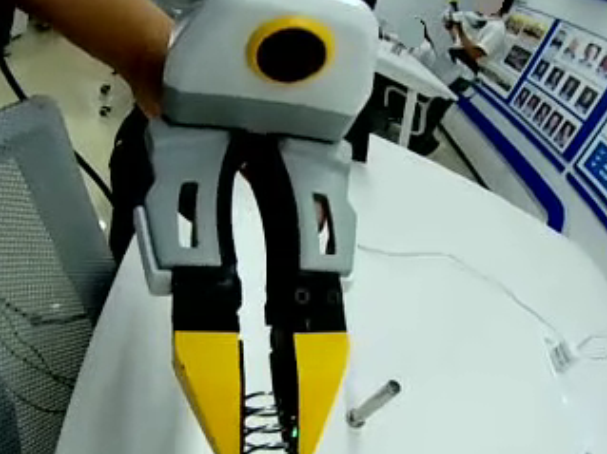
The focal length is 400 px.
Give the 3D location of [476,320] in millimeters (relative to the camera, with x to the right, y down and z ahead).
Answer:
(228, 113, 480)

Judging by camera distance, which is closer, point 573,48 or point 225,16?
point 225,16

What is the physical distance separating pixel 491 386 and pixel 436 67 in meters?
2.59

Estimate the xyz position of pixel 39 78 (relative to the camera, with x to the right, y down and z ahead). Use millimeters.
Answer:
(-1796, -1144, 2252)

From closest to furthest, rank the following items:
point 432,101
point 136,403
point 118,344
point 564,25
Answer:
point 136,403 → point 118,344 → point 432,101 → point 564,25

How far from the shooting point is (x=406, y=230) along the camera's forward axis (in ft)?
1.88

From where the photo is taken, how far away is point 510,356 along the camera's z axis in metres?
0.46

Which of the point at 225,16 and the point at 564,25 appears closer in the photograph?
the point at 225,16

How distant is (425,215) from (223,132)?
1.779 ft

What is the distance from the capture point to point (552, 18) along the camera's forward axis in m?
2.85

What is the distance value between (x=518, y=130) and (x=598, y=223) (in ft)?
4.33

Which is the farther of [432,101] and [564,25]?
[564,25]

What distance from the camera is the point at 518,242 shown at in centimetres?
76.7

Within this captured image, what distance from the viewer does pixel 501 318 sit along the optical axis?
513 millimetres

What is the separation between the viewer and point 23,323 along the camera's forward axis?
0.24m

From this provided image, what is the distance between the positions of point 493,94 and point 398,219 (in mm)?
3808

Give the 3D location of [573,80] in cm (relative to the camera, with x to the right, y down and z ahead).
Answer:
(216.0, -128.5, 255.5)

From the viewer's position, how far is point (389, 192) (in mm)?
649

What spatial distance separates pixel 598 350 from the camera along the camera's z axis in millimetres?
602

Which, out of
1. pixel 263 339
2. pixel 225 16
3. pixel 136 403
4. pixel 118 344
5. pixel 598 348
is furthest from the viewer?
pixel 598 348

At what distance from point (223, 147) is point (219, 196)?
0.83 inches

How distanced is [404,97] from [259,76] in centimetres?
243.9

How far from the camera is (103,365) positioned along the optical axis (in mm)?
247
